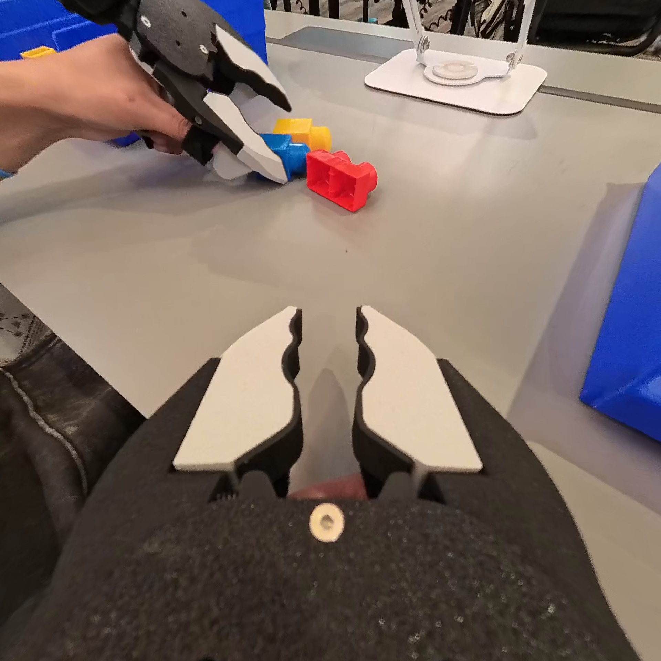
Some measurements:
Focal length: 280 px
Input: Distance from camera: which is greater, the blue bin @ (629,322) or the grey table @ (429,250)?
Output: The grey table, by depth.
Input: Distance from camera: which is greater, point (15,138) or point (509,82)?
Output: Point (509,82), by depth.
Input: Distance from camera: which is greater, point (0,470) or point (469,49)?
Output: Point (469,49), by depth.
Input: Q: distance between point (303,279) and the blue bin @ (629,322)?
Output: approx 20.3 cm
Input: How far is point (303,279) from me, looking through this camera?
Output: It's roughly 22.4 cm from the lens.
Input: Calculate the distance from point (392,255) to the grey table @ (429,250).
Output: ~3.1 cm
